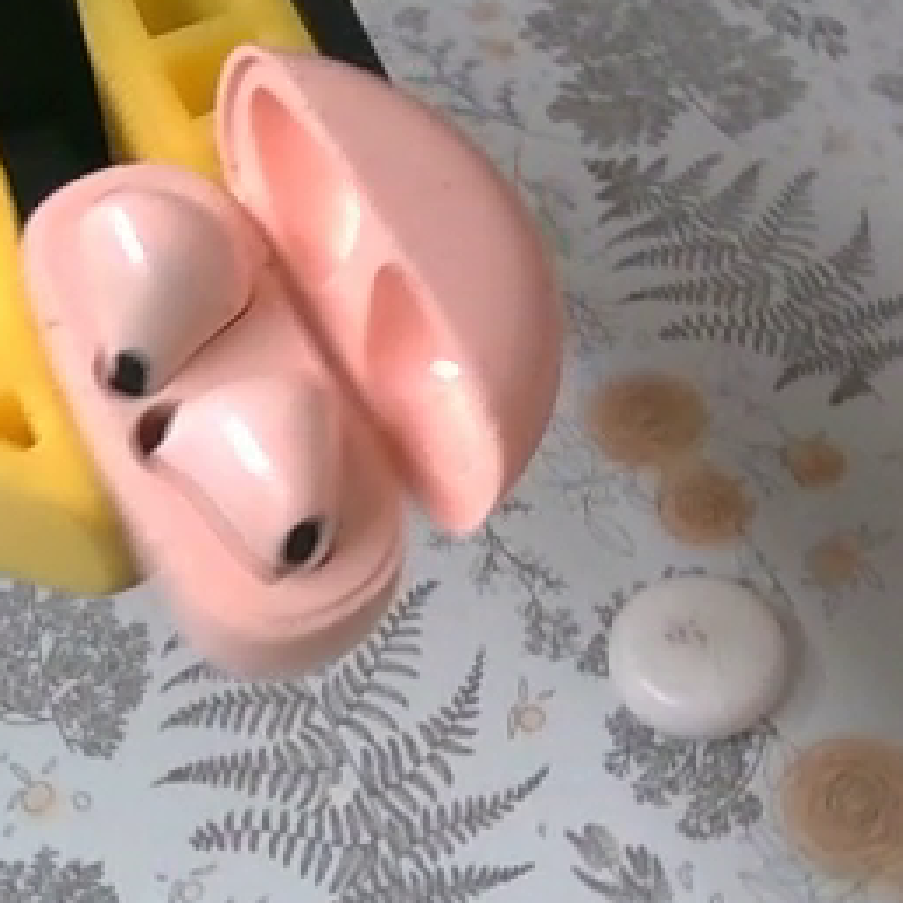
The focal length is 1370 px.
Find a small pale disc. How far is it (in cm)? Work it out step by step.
Pixel: (698, 645)
Endpoints: (610, 656), (792, 656)
Apparent size = 792 − 610 = 182 px
Real size ≈ 5.0 cm
Distance = focal length × real size ÷ apparent size = 1370 × 5.0 ÷ 182 = 37.6 cm
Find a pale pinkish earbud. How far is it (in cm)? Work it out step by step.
Pixel: (246, 446)
Endpoints: (241, 379), (241, 551)
Apparent size = 551 − 379 = 172 px
Real size ≈ 1.4 cm
Distance = focal length × real size ÷ apparent size = 1370 × 1.4 ÷ 172 = 11.2 cm
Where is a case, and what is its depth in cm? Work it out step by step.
Pixel: (404, 271)
Endpoints: (110, 492), (506, 180)
Apparent size = √((506 − 110)² + (492 − 180)²) = 504 px
Real size ≈ 4.2 cm
Distance = focal length × real size ÷ apparent size = 1370 × 4.2 ÷ 504 = 11.4 cm
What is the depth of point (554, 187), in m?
0.544
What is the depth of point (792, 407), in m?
0.454
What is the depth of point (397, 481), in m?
0.118
